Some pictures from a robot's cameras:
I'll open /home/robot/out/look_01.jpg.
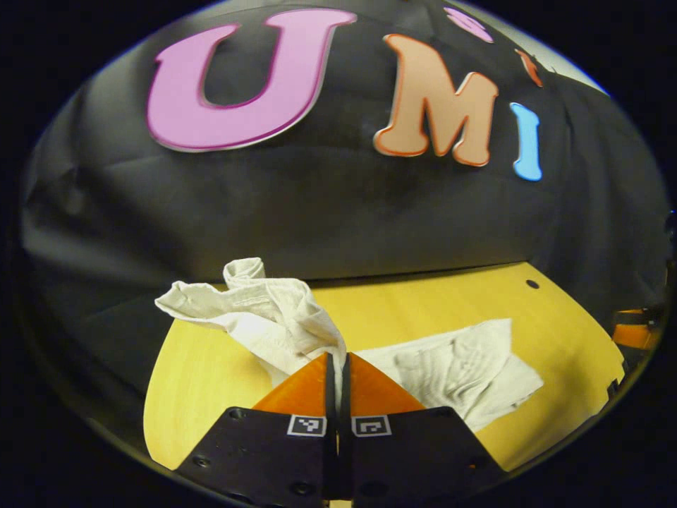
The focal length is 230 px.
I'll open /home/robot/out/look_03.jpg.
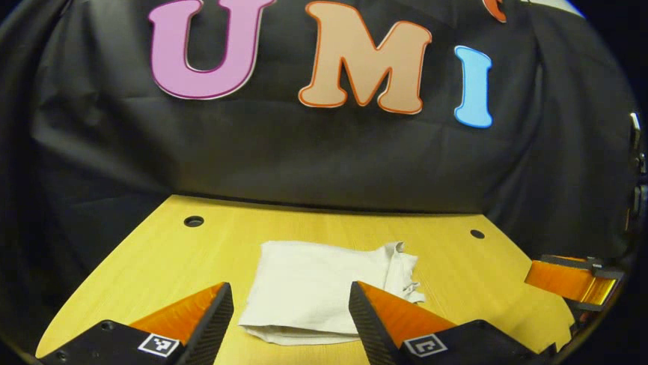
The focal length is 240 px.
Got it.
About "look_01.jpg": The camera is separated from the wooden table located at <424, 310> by 44.7 cm.
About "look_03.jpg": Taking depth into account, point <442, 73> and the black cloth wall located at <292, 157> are 46.5 cm apart.
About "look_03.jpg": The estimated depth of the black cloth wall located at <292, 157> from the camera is 58.2 cm.
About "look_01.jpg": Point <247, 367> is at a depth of 29.7 cm.
